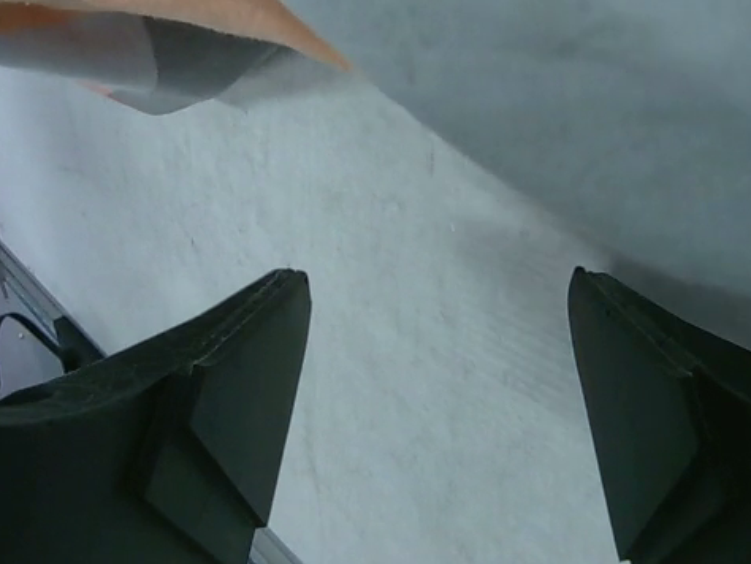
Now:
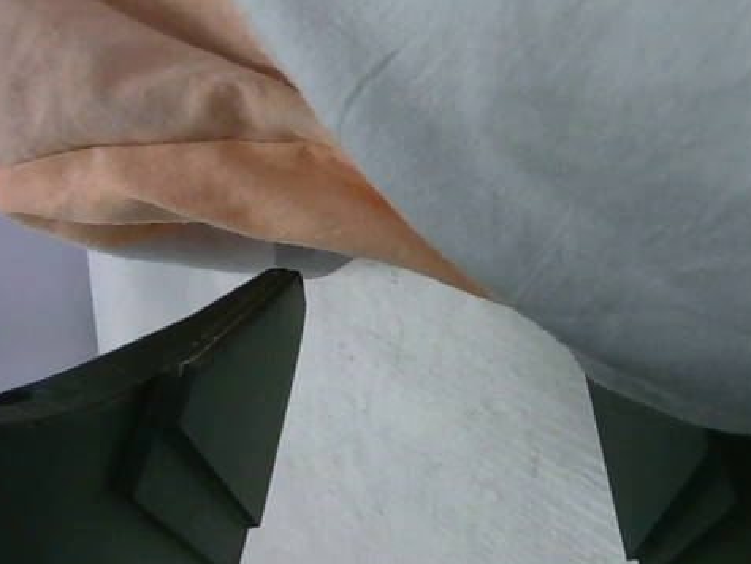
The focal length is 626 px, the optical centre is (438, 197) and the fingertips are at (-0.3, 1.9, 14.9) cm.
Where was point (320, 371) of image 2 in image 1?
[215, 153]
